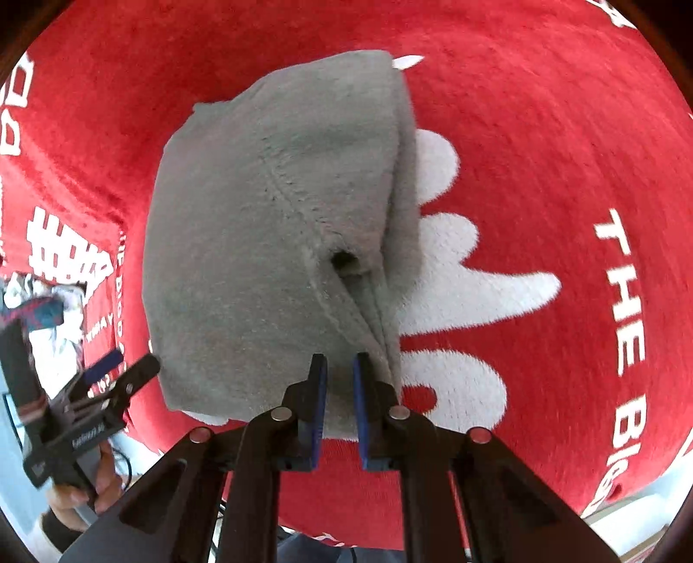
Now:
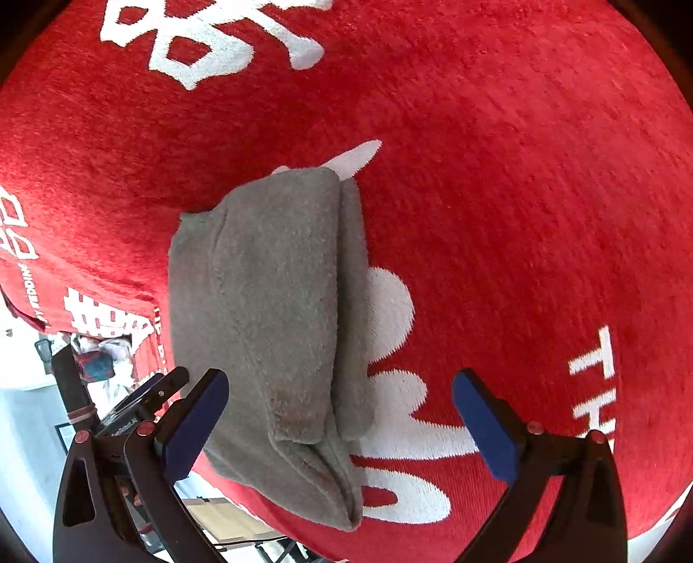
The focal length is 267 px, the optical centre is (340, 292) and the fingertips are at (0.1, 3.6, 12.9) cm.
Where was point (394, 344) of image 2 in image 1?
[439, 188]
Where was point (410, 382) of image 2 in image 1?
[459, 226]
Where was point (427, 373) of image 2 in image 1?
[477, 216]
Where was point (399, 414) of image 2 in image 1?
[446, 265]
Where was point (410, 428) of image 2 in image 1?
[460, 283]
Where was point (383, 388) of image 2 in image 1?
[429, 235]
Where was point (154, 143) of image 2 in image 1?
[212, 15]
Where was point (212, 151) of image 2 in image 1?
[261, 40]
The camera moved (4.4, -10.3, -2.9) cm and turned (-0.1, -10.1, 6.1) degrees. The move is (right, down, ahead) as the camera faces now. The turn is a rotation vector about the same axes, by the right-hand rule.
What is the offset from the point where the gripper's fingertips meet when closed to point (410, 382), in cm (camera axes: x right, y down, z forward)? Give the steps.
In image 1: (459, 226)
Lens distortion: too large to triangulate
Depth by eye ≈ 15.5 cm
Right of the camera ≈ 4.3 cm
Down from the camera ≈ 5.6 cm
Offset = (right, down, depth) - fingertips = (4.3, 5.6, 15.5) - (0.1, 3.6, 12.9) = (4.2, 2.0, 2.6) cm
Between the fingers? no
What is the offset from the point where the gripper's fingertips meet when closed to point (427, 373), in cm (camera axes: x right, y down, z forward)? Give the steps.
In image 1: (477, 216)
Lens distortion: too large to triangulate
Depth by eye ≈ 14.9 cm
Right of the camera ≈ 5.2 cm
Down from the camera ≈ 4.8 cm
Offset = (right, down, depth) - fingertips = (5.2, 4.8, 14.9) - (0.1, 3.6, 12.9) = (5.1, 1.2, 2.0) cm
Between the fingers? no
